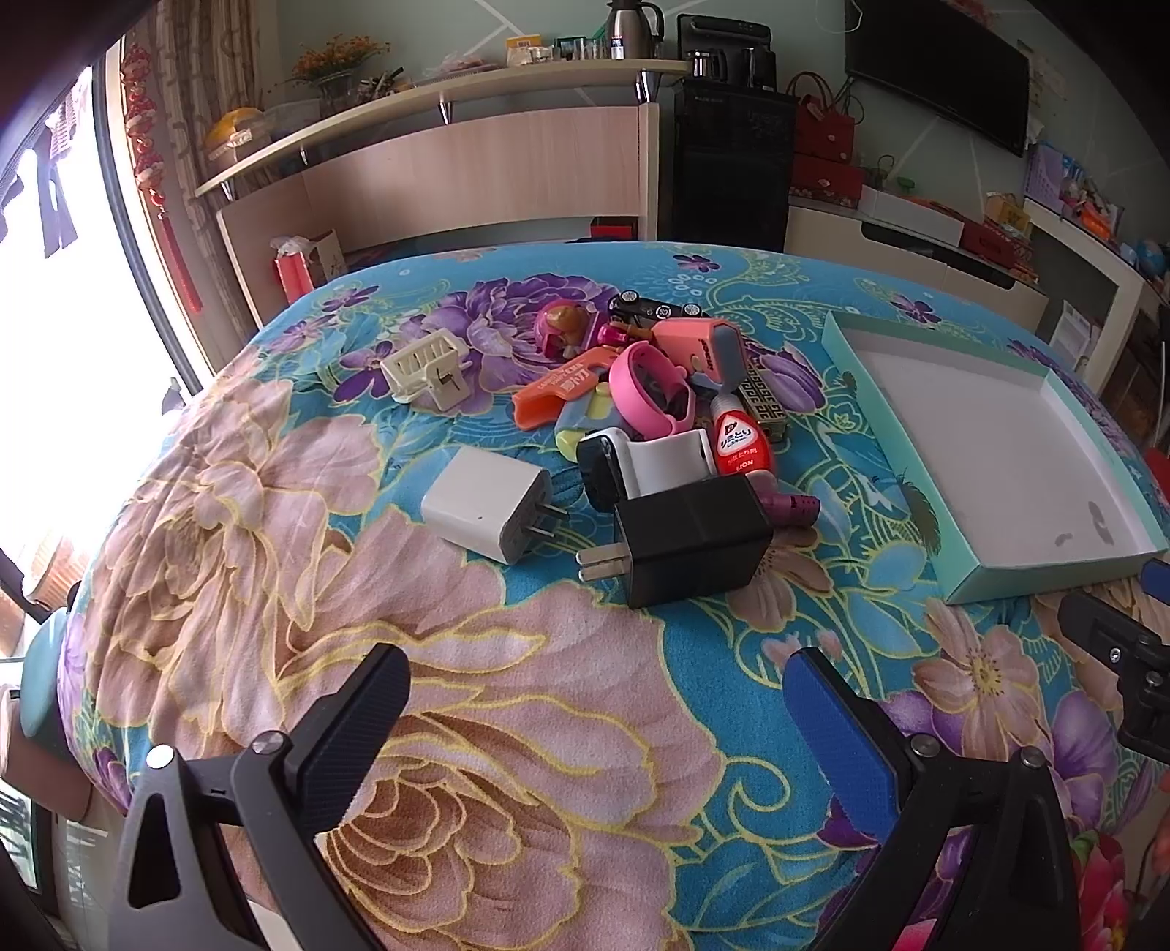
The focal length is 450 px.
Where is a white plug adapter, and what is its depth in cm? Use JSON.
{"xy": [485, 503], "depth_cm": 17.6}
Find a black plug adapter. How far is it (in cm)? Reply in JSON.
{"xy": [696, 540], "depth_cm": 14.5}
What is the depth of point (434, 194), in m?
1.154
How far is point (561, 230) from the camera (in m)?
1.377
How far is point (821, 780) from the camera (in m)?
0.121
